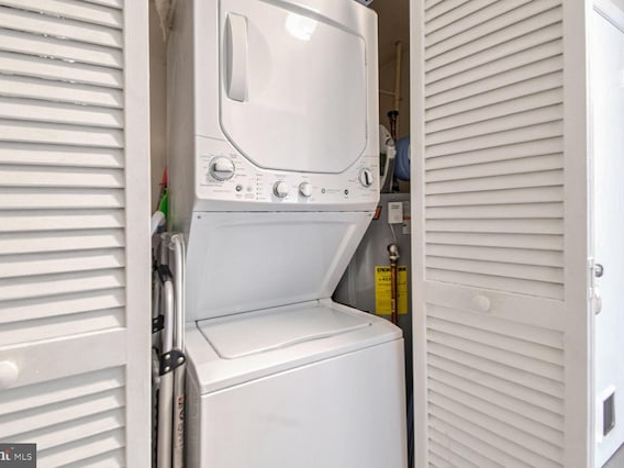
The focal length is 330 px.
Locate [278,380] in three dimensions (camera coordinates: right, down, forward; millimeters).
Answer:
(-109, 480, 1081)

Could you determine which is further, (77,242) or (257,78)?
(257,78)

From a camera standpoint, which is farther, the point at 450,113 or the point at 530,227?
the point at 450,113

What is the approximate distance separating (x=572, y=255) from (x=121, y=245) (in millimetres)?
1174

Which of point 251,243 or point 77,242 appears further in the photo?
point 251,243

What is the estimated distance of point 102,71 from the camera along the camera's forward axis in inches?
29.5

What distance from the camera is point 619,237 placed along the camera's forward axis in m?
2.16

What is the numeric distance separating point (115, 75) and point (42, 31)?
0.47 feet

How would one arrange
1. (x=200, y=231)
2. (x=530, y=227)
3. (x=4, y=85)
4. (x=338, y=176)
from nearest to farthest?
(x=4, y=85)
(x=530, y=227)
(x=200, y=231)
(x=338, y=176)

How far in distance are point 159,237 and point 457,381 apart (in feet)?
4.57

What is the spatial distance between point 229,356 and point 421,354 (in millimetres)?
751

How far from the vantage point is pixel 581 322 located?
899mm

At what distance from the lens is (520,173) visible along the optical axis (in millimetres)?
1028

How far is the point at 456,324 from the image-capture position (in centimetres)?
122

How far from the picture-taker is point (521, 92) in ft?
3.33

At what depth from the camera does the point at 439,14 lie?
1.24 metres

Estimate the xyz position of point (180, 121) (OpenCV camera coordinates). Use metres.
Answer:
(-0.49, -0.42, 1.25)

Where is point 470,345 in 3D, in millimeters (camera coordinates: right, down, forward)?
(563, 395, 1172)

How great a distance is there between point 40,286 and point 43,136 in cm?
31

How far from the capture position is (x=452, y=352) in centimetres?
123

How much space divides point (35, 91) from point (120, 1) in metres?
0.28

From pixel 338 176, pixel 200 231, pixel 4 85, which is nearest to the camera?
pixel 4 85

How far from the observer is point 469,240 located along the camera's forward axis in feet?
3.81
